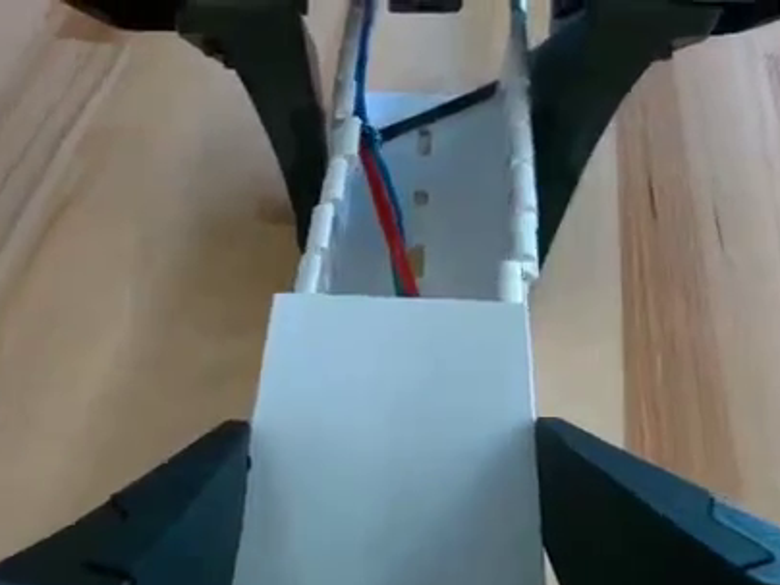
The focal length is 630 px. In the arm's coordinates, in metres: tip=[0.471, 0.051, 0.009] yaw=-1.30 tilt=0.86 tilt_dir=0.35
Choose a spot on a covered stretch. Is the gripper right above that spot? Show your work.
Covered stretch: pixel (392, 481)
Where the gripper would land: (408, 456)
Error right in the picture ≈ -0.002 m
Error up in the picture ≈ -0.008 m
Picture right, in the arm's axes = (cos(yaw), sin(yaw)) = (cos(-1.30), sin(-1.30)) = (0.267, -0.964)
Picture up, in the arm's axes = (-sin(yaw), cos(yaw)) = (0.964, 0.267)
Move = error right * picture right + error up * picture up = -0.002 * (0.267, -0.964) + (-0.008) * (0.964, 0.267) = (-0.008, 0.000) m
Target = tip + move = (0.471, 0.051) + (-0.008, 0.000) = (0.463, 0.051) m
Length of the move = sqrt((-0.008)^2 + 0.000^2) = 0.008 m
Lined up (within 0.02 m)? 0.008 < 0.02, so yes
